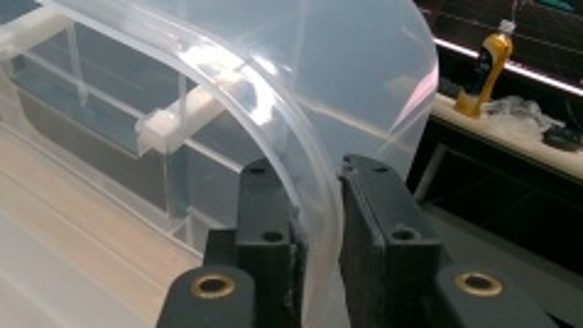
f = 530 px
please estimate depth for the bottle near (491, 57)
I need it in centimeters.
119.8
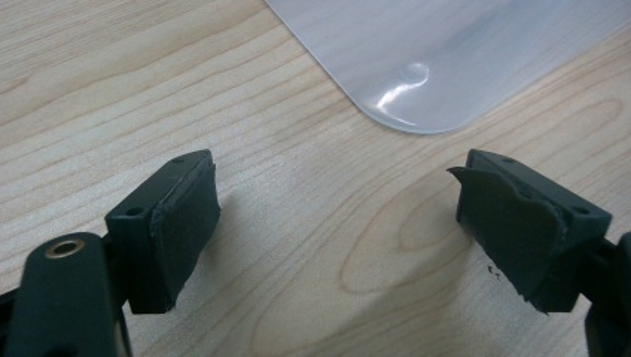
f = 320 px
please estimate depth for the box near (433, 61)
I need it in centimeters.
13.2
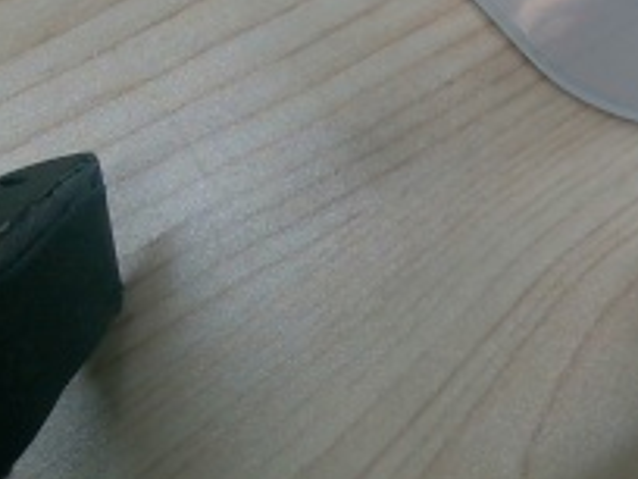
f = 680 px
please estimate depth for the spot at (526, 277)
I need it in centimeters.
9.7
